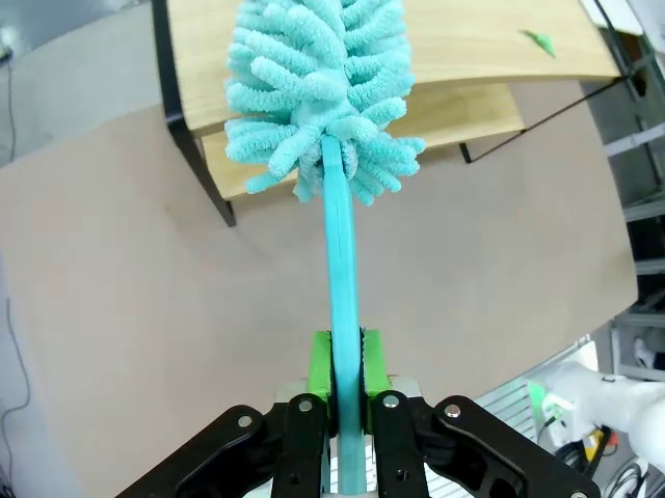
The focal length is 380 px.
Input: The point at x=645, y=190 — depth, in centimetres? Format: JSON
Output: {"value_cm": 211.6}
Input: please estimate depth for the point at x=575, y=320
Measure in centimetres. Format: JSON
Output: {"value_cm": 62.6}
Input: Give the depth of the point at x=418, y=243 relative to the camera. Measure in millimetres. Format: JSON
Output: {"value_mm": 575}
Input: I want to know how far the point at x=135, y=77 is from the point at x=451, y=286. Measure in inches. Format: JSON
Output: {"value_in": 52.6}
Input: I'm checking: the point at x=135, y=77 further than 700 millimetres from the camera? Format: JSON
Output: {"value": true}
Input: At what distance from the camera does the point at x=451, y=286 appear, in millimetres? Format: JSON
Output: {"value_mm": 580}
